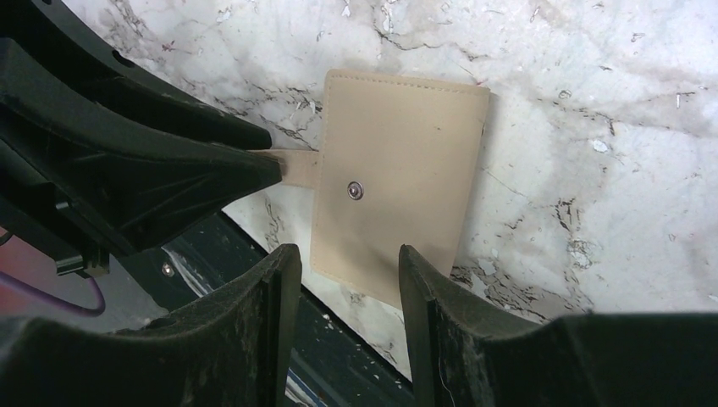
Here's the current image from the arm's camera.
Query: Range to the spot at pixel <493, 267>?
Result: 16.7 cm
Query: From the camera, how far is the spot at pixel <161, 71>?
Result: 25.5 cm
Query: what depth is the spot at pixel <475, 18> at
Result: 14.8 cm
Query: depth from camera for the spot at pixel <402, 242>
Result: 17.0 cm
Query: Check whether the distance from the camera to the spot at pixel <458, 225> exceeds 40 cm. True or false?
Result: false
